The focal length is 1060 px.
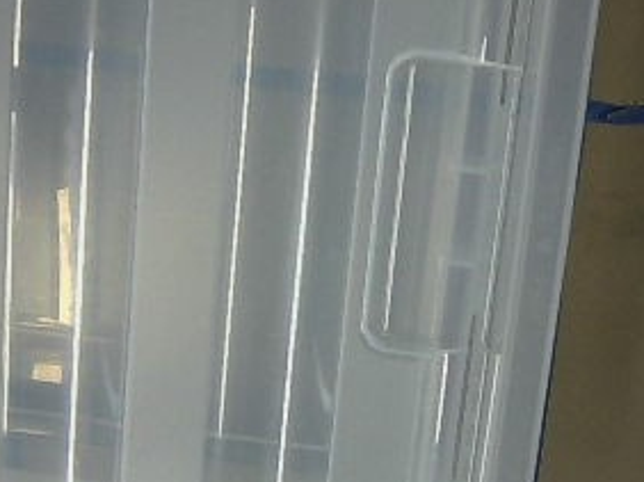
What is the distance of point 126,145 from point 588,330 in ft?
0.722

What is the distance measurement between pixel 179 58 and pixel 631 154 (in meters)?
0.199

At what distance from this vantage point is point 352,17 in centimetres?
43.4

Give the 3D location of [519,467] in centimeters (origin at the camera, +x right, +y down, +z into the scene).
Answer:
(6.2, 7.1, 33.0)

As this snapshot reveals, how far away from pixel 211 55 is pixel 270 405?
15.2cm

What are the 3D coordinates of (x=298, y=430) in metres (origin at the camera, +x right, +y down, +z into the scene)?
(-0.010, 0.082, 0.471)

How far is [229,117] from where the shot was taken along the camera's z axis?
45.1 cm

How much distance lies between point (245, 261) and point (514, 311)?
17.4 centimetres

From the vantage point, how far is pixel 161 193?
0.462m

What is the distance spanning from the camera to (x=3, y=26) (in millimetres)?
456

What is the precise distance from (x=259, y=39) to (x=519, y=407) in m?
0.204

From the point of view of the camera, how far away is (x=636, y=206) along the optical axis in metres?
0.465

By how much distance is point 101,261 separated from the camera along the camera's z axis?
472 mm

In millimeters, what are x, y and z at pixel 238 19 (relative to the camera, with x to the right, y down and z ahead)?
(-34, -91, 443)

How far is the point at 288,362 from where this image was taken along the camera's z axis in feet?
1.531

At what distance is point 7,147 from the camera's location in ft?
1.531

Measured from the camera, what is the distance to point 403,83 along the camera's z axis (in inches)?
16.66
